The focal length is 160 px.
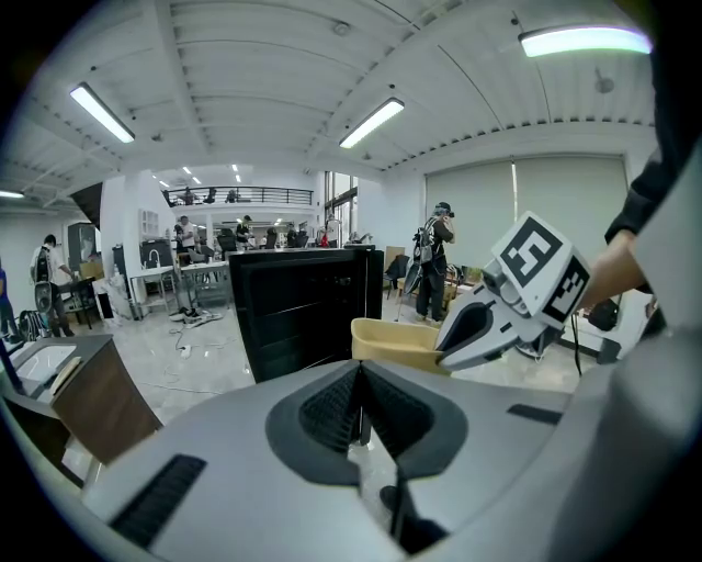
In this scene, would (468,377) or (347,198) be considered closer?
(468,377)

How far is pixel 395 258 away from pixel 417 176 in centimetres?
185.0

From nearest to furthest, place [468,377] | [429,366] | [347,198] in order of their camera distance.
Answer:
[429,366] < [468,377] < [347,198]

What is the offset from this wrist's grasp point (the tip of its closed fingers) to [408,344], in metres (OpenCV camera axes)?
(0.099, 0.069, 0.187)

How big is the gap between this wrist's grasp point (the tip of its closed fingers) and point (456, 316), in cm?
15.7

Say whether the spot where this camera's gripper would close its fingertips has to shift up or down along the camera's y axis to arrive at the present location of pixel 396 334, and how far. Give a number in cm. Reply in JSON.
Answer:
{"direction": "down", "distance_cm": 4.9}

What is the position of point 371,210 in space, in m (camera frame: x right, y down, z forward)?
(0.496, -1.891, 4.242)

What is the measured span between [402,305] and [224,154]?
435.2 cm

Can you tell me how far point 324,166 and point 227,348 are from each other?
356.2 cm

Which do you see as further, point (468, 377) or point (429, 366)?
point (468, 377)

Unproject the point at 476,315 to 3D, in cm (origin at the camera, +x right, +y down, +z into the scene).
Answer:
(15.7, 4.5, 17.9)

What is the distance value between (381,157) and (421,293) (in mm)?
2938

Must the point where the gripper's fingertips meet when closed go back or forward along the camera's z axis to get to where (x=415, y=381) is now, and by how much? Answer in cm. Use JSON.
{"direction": "back", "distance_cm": 3.5}

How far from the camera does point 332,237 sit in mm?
4586

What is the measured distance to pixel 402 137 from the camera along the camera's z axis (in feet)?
7.381

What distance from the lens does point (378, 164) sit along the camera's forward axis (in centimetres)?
338.3

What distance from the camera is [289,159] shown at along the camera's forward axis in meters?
2.739

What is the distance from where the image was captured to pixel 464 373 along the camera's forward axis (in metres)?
1.225

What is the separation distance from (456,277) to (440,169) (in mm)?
2100

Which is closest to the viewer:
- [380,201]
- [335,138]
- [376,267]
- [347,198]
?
[376,267]

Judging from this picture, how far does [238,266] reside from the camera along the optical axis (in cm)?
28.9

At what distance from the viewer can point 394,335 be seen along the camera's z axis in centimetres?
30.1

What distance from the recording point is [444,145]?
2279mm

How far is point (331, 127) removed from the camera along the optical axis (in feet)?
6.402

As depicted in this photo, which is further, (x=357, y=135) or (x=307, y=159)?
(x=307, y=159)

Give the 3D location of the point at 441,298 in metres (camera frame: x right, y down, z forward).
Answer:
(1.230, 0.246, 2.132)

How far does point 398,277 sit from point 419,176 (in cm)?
219.1
